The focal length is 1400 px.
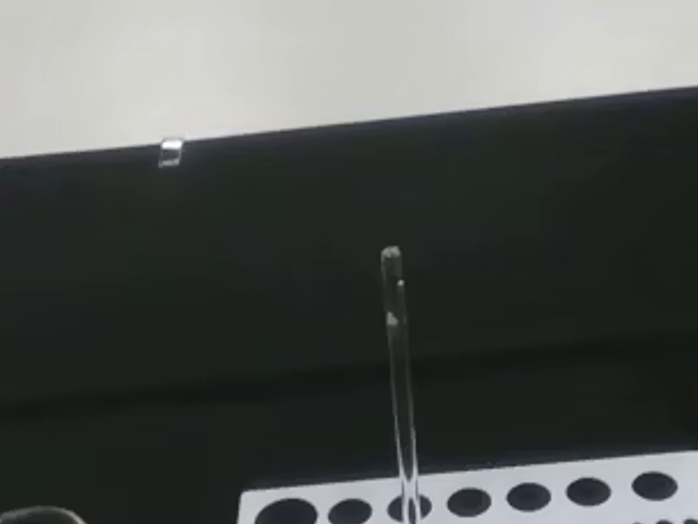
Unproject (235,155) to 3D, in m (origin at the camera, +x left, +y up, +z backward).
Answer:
(0.093, 0.088, -1.156)

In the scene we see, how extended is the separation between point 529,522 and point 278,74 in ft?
7.083

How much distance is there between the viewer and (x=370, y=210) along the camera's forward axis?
106.0cm

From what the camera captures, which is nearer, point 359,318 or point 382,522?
point 382,522

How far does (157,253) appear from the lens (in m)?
1.043

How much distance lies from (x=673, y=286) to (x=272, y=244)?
0.294 metres

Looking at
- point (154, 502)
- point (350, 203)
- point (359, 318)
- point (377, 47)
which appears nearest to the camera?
point (154, 502)

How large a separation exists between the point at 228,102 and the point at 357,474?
1906 mm

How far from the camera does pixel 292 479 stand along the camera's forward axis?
2.714ft

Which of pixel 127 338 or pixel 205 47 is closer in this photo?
pixel 127 338

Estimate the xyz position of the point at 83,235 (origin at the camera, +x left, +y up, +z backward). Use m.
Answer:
(0.199, 0.020, -1.075)

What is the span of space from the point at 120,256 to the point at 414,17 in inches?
76.90

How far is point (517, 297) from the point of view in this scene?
3.112 ft

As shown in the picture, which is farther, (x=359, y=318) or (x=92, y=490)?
(x=359, y=318)

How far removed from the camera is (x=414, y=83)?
2657 mm

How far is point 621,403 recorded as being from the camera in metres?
0.849

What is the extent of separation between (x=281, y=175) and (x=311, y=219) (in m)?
0.075

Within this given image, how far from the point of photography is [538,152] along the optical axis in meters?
1.108

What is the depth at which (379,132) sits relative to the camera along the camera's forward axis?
1.163 metres

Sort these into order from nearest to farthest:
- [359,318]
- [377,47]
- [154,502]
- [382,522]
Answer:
[382,522] → [154,502] → [359,318] → [377,47]

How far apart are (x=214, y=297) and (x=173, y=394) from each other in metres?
0.104

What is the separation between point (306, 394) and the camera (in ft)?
2.916

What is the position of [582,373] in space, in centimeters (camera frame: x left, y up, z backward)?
(-14.6, -7.0, -87.5)
